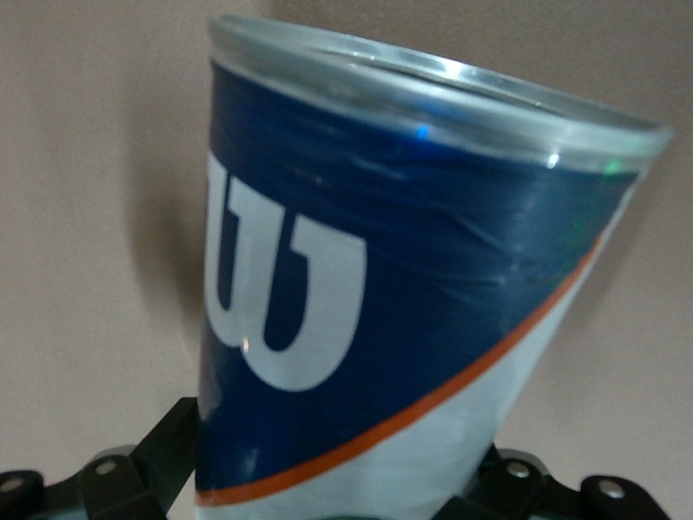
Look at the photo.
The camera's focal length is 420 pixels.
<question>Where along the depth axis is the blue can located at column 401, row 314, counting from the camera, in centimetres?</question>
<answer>11.2</answer>
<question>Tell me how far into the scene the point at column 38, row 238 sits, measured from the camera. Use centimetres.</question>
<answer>13.7</answer>
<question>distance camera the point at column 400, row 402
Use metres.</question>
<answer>0.112</answer>
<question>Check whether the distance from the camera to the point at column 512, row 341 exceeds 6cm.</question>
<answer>yes</answer>
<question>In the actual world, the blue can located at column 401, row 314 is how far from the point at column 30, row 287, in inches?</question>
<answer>5.1</answer>
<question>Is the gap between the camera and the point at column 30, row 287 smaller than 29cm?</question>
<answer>yes</answer>
